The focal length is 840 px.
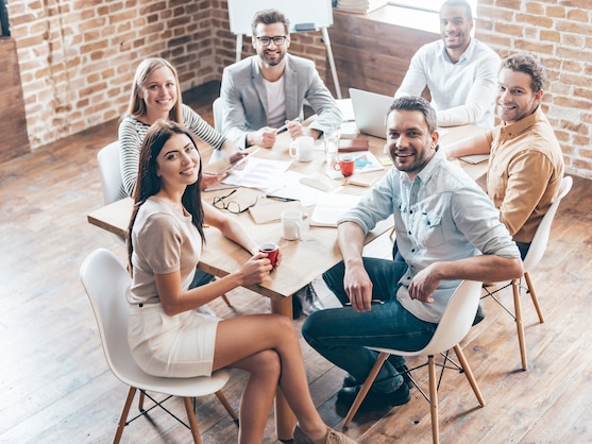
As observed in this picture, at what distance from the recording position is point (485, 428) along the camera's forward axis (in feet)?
10.5

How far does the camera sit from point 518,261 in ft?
9.10

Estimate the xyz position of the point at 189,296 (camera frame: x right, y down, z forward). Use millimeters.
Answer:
(-344, 242, 2720)

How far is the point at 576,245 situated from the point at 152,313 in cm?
265

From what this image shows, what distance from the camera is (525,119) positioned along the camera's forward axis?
335 cm

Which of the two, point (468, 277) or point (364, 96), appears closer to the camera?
point (468, 277)

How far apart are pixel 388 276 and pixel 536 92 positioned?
38.2 inches

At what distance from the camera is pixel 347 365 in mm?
3140

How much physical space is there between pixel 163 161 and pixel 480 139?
158 centimetres

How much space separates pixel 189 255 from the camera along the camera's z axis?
278 centimetres

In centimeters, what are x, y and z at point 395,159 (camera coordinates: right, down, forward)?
(35, -22, 297)

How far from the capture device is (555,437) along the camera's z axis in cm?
316

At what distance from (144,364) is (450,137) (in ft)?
6.26

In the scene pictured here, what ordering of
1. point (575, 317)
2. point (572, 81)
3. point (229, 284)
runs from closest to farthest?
point (229, 284) → point (575, 317) → point (572, 81)

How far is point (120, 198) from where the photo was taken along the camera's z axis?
364 centimetres

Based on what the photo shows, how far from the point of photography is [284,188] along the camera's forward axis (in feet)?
11.3

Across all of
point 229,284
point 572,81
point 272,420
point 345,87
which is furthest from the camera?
point 345,87

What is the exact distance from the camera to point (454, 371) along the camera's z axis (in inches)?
138

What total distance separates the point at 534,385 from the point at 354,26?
3322 mm

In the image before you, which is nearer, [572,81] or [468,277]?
[468,277]

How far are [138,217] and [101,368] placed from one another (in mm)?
1109

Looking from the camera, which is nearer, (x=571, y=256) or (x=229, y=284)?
(x=229, y=284)

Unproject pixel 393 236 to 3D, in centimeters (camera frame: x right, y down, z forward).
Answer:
(46, 7, 395)
